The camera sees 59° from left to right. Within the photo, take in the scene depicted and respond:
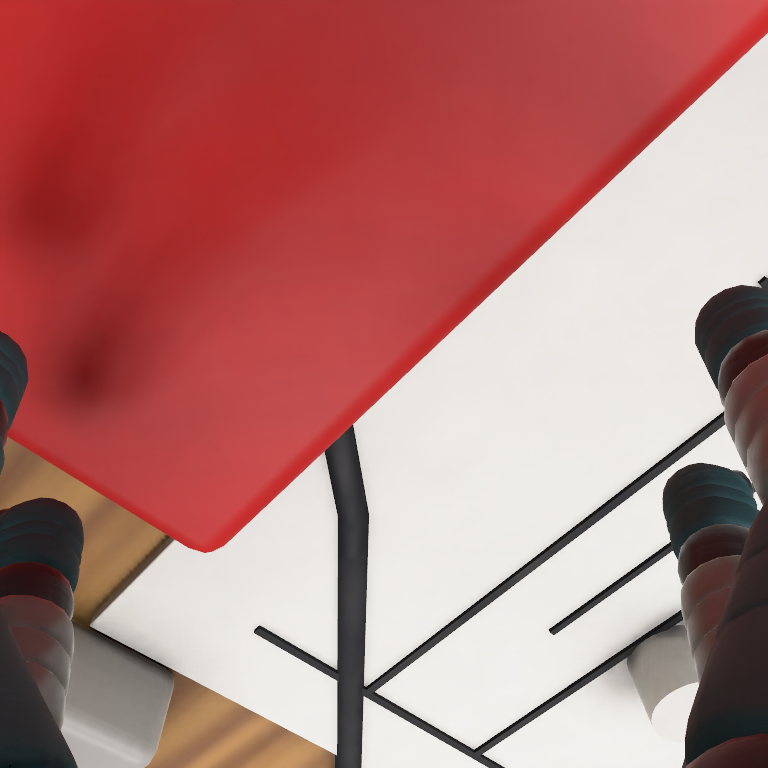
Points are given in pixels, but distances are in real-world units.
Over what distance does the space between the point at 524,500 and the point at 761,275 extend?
0.416ft

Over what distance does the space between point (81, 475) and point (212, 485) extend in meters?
0.032

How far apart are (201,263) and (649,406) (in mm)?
198

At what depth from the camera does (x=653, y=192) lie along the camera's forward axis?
0.233m

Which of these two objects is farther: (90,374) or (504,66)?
(90,374)

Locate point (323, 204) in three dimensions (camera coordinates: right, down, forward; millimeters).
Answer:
(-12, -37, 139)

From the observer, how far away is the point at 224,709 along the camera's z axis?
14.20 inches

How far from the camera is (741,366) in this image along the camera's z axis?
98mm

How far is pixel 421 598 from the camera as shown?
0.318 metres

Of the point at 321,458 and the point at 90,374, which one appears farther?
the point at 321,458

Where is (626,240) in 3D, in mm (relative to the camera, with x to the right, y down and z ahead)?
(86, -51, 240)

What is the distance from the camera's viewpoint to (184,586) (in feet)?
1.011

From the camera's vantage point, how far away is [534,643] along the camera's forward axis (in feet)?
1.100

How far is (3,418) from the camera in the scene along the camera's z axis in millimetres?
100

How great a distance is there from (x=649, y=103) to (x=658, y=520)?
0.217 m

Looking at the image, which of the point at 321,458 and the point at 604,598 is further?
the point at 604,598

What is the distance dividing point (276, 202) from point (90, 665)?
0.865 feet

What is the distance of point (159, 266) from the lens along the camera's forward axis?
0.471 ft

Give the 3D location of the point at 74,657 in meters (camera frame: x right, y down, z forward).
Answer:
(-0.140, 0.124, 0.307)

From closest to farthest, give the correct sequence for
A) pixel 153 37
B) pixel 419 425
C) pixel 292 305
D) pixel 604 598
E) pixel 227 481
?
1. pixel 153 37
2. pixel 292 305
3. pixel 227 481
4. pixel 419 425
5. pixel 604 598

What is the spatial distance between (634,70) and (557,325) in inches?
5.20

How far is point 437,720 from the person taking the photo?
1.181 ft

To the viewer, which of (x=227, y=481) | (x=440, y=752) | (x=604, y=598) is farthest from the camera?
(x=440, y=752)
